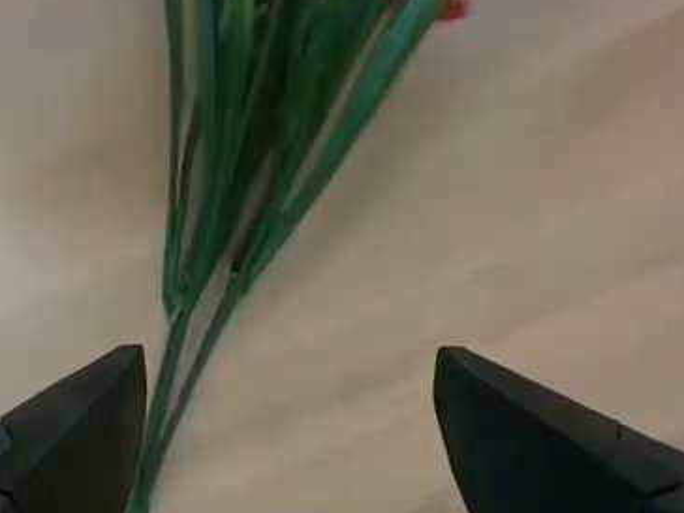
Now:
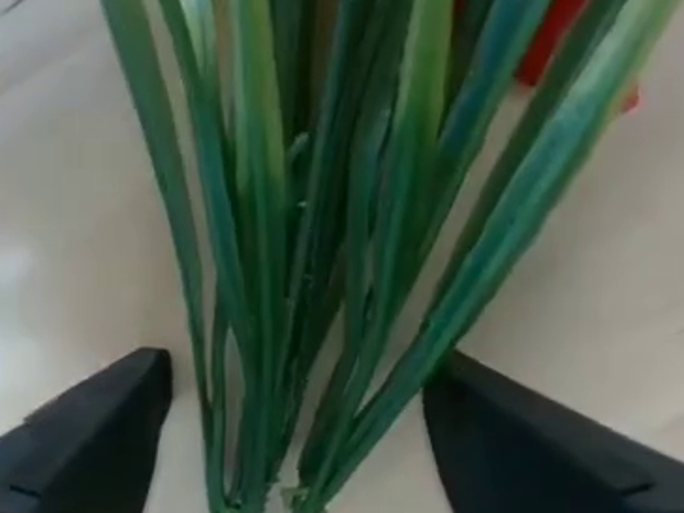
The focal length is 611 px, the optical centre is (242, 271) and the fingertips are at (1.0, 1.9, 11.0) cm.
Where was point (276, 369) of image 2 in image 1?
[226, 178]
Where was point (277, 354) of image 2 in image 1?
[228, 166]
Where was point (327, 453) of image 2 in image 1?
[254, 242]
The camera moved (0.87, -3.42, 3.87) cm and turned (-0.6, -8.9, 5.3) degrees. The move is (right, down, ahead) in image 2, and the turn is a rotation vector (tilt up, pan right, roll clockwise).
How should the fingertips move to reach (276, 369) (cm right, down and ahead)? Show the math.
Match in image 1: (226, 178)
Lens distortion: small
With the camera's turn undone = (226, 178) rotated by (0.6, 8.9, -5.3) degrees = (312, 168)
Shift in y = 168 − 369 = -201 px
Pixels from centre = 168 − 271 = -103 px
Depth = (focal length × move down − pixels from centre × move ahead) / shift = (611 × (-3.42) − (-103) × 3.87) / (-201) = (-2089.62 − (-398.61)) / (-201) = -1691.01 / (-201) = 8.4 cm
Right of the camera = (x − centre x) × depth / focal length = (276 − 242) × 8.4 / 611 = 0.5 cm
Down from the camera = (y − centre y) × depth / focal length = (369 − 271) × 8.4 / 611 = 1.3 cm
Offset = (right, down, depth) − fingertips = (0.5, 1.3, 8.4) − (1.0, 1.9, 11.0) = (-0.5, -0.6, -2.6) cm
If I closed now, would that point be between the fingertips? maybe
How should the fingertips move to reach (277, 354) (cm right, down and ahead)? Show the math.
Match in image 1: (228, 166)
Lens distortion: small
With the camera's turn undone = (228, 166) rotated by (0.6, 8.9, -5.3) degrees = (313, 156)
Shift in y = 156 − 354 = -198 px
Pixels from centre = 156 − 271 = -115 px
Depth = (focal length × move down − pixels from centre × move ahead) / shift = (611 × (-3.42) − (-115) × 3.87) / (-198) = (-2089.62 − (-445.05)) / (-198) = -1644.57 / (-198) = 8.3 cm
Right of the camera = (x − centre x) × depth / focal length = (277 − 242) × 8.3 / 611 = 0.5 cm
Down from the camera = (y − centre y) × depth / focal length = (354 − 271) × 8.3 / 611 = 1.1 cm
Offset = (right, down, depth) − fingertips = (0.5, 1.1, 8.3) − (1.0, 1.9, 11.0) = (-0.5, -0.8, -2.7) cm
If I closed now, would that point be between the fingertips? maybe
